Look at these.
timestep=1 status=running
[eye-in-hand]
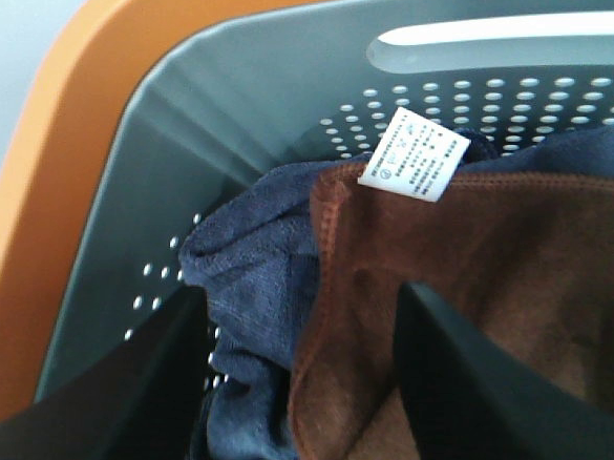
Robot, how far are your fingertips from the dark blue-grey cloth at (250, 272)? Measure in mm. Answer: 70 millimeters.
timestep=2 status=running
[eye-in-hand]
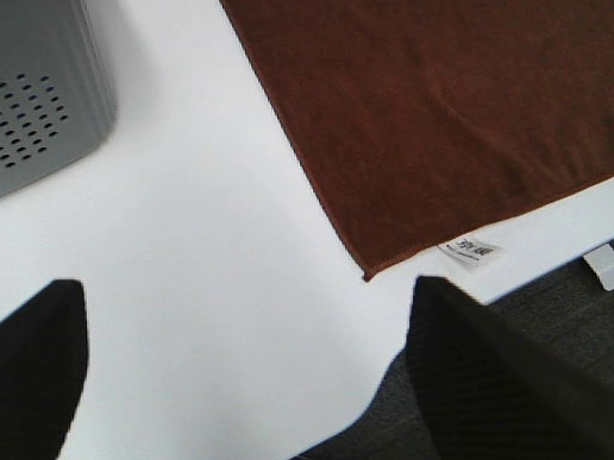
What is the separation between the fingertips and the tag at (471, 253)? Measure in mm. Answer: 294 millimeters.
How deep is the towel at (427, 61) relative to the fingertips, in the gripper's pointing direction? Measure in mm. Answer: 349 millimeters.
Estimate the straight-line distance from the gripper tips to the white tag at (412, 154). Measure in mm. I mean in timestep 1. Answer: 82 millimeters.
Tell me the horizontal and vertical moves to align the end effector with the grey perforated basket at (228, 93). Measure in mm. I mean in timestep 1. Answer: 22 millimeters to the left, 41 millimeters up.
